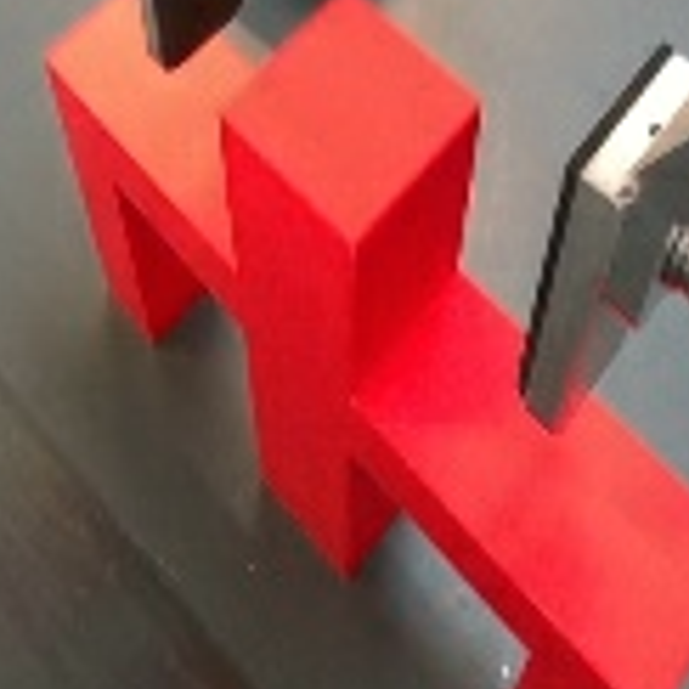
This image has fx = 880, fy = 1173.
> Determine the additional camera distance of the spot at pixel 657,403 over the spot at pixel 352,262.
Approximately 10.4 cm.
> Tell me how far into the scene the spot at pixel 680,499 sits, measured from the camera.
Approximately 15.0 cm.
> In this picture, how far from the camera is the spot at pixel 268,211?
Approximately 14.3 cm.
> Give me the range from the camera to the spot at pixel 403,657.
Approximately 20.7 cm.
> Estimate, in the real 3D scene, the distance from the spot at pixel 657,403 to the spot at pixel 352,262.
Approximately 13.3 cm.
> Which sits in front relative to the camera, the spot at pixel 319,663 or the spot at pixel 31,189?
The spot at pixel 319,663.
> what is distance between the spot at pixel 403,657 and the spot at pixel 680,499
Approximately 8.0 cm.
